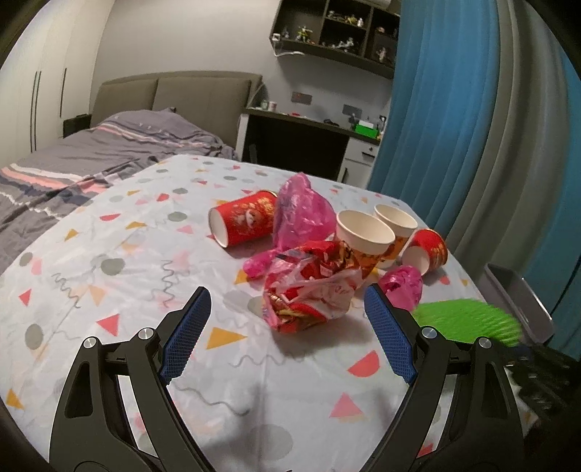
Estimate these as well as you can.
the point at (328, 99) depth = 167.3 cm
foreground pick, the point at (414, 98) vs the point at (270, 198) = the point at (270, 198)
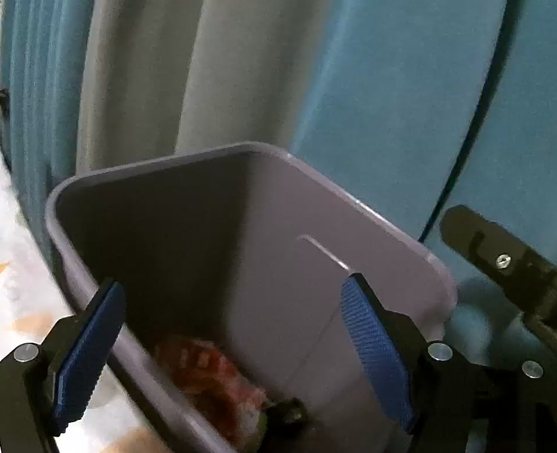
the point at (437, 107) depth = 23.9 cm
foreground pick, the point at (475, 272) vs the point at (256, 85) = the point at (475, 272)
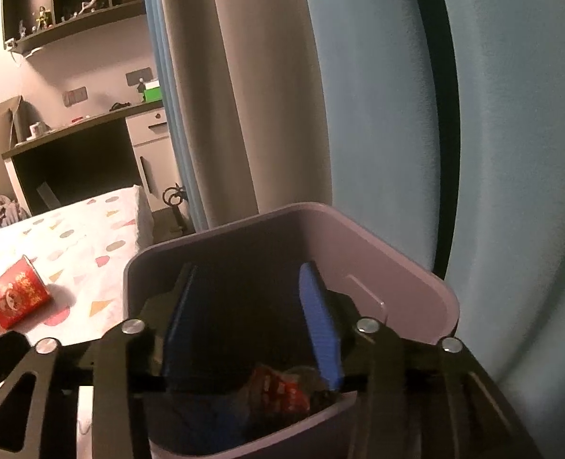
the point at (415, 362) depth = 6.9 cm
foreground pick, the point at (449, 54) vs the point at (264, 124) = the point at (449, 54)
